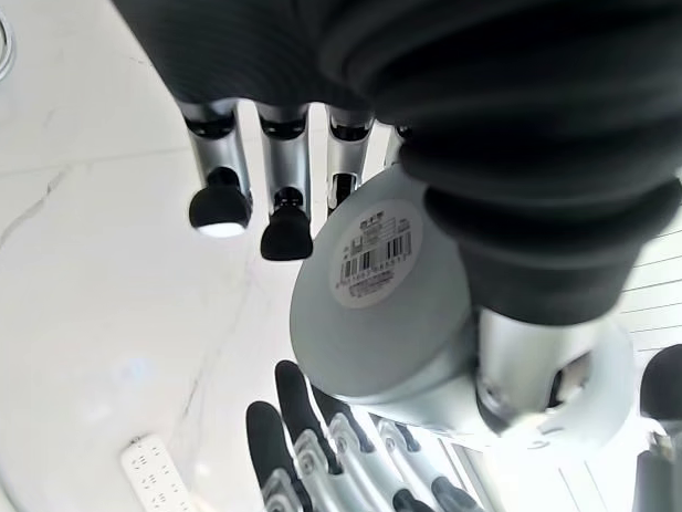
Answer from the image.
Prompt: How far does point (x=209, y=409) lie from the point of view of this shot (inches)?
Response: About 28.1 inches from the camera.

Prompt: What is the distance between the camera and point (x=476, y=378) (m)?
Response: 0.086 meters, roughly.

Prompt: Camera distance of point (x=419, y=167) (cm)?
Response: It's about 6.7 centimeters away.

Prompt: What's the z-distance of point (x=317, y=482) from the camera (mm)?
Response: It's about 127 millimeters away.

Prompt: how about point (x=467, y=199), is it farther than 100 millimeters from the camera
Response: No.

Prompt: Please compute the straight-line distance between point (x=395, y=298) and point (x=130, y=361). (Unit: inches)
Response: About 28.4 inches, straight-line.

